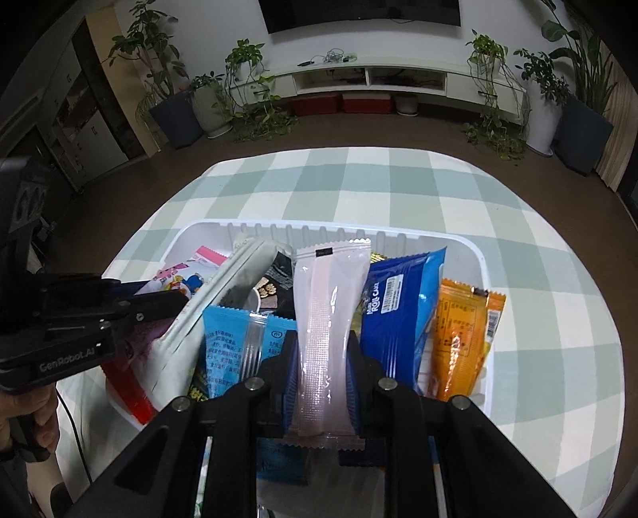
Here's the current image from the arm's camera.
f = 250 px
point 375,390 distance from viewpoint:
7cm.
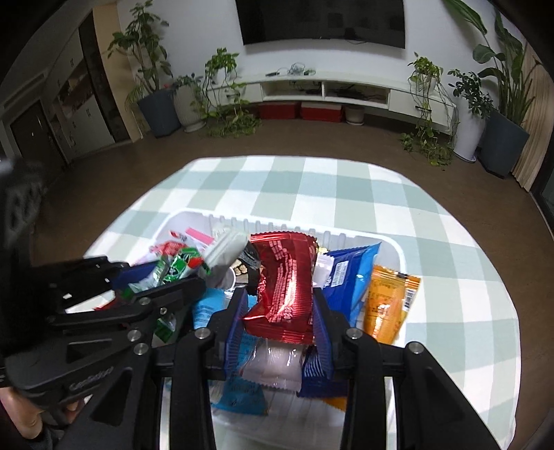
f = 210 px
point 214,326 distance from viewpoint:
8cm.
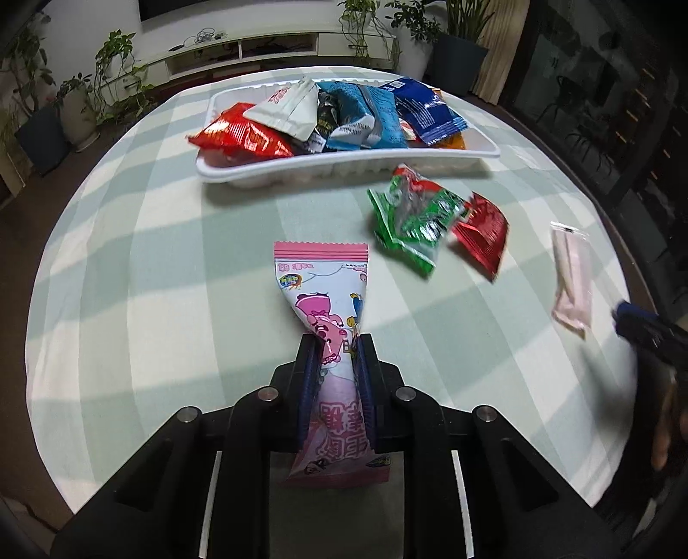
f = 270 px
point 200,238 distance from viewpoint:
16cm.
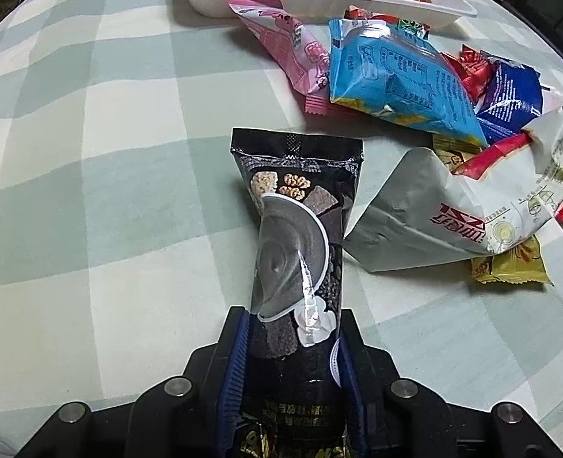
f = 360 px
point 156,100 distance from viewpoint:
17cm.
